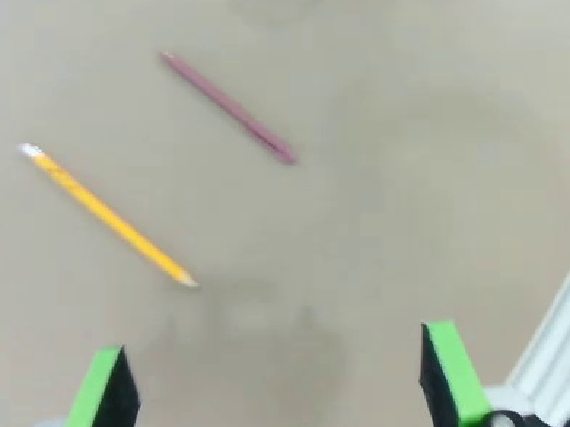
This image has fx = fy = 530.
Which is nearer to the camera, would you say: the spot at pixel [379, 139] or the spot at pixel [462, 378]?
The spot at pixel [462, 378]
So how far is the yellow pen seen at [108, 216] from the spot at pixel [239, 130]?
~4.9in
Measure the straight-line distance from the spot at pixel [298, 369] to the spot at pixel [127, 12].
~13.0in
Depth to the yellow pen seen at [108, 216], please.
~15.4in
